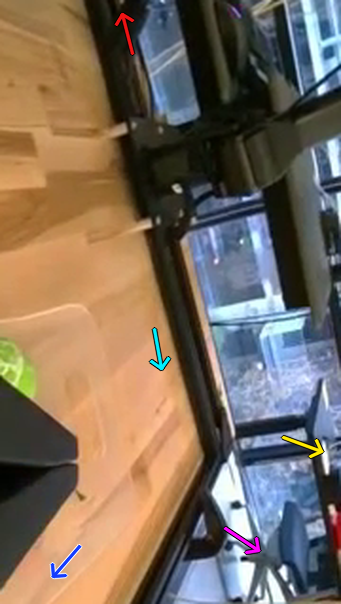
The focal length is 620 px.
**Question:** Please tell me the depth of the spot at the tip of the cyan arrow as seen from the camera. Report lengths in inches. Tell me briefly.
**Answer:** 29 inches from the camera.

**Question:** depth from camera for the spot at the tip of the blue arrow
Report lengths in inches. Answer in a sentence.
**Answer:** The depth is 17 inches.

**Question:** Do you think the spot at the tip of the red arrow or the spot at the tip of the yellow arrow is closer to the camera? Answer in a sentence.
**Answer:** The spot at the tip of the red arrow is in front.

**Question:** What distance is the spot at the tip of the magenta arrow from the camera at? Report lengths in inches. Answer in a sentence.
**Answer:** It's 132 inches away.

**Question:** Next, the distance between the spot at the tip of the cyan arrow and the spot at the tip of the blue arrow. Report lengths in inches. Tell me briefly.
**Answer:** Around 14 inches, point to point.

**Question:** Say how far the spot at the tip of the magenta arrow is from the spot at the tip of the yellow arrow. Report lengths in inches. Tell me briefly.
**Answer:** ~50 inches

